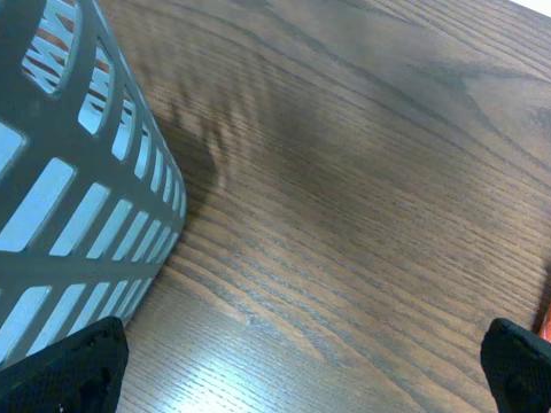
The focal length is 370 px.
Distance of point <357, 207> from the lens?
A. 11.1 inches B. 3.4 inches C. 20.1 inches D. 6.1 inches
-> A.
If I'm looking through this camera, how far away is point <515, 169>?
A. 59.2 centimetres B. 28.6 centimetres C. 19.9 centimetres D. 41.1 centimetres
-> B.
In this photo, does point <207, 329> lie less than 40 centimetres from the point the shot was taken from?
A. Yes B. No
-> A.
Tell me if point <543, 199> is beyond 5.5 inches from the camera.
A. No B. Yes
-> B.
